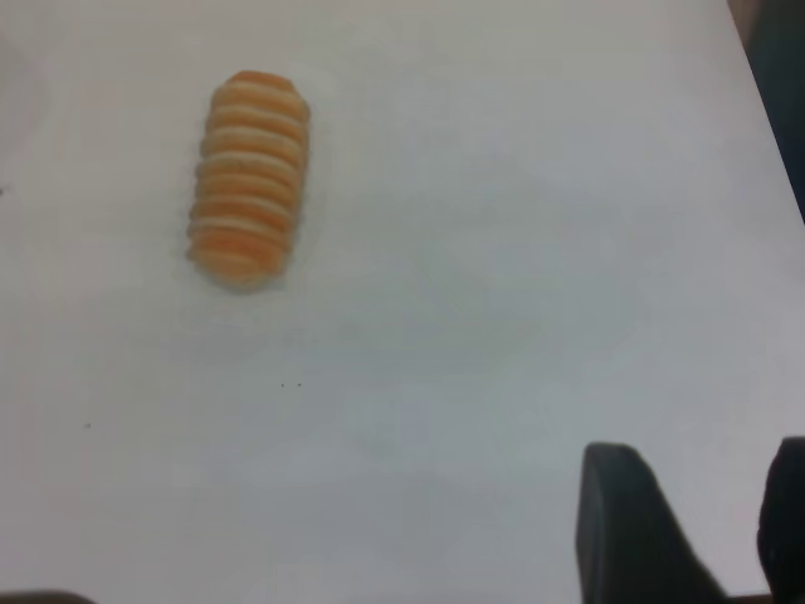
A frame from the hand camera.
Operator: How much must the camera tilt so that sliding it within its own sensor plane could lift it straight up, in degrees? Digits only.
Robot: 64
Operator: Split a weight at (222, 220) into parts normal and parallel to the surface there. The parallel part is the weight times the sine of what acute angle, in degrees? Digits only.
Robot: 11
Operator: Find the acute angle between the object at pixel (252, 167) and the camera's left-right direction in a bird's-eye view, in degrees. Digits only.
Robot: 86
